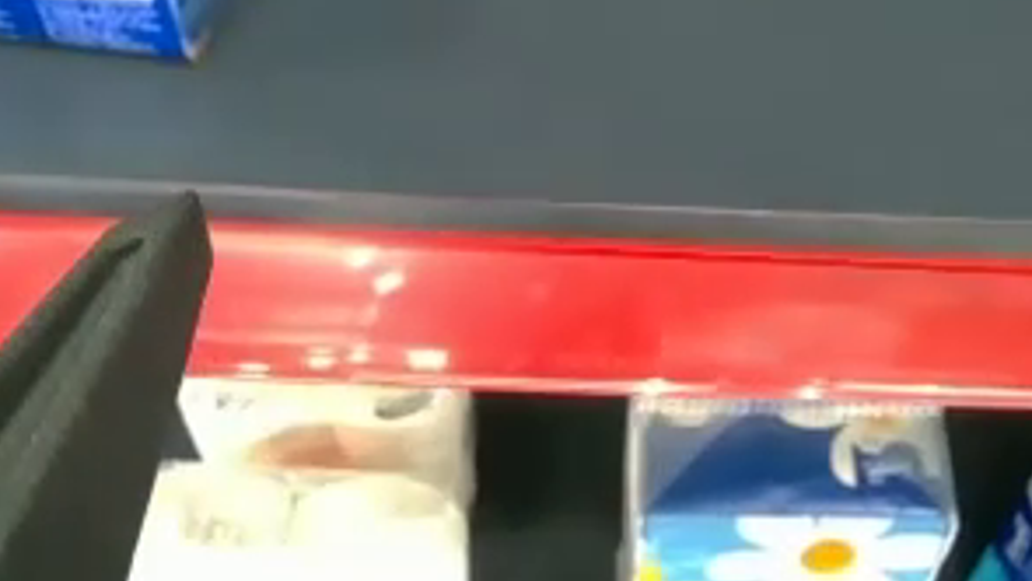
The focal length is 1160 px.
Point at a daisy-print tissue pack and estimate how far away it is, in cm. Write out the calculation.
Position in the image: (785, 488)
Opposite edges: (628, 552), (939, 560)
Span in pixels = sqrt((939 - 628)**2 + (560 - 552)**2) = 311 px
Real span ~ 13.7 cm
Distance = focal length * real span / span in pixels = 1160 * 13.7 / 311 = 51.1 cm
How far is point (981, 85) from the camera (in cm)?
33.2
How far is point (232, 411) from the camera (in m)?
0.607
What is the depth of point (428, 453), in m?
0.610
